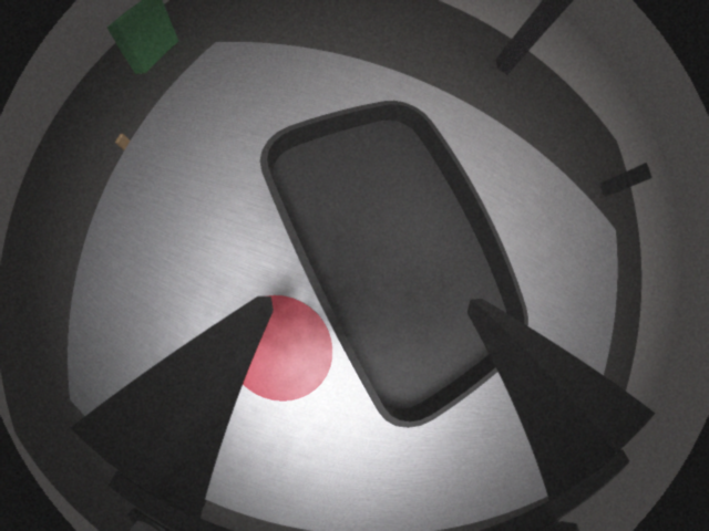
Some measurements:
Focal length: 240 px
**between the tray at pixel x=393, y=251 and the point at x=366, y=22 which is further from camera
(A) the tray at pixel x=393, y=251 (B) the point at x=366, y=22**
(B)

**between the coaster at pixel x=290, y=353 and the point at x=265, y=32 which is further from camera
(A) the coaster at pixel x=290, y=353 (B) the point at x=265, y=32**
(B)

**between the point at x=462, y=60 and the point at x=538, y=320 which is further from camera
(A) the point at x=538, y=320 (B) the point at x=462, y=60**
(B)

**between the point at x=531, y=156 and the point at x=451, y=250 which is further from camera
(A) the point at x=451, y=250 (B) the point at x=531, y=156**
(B)

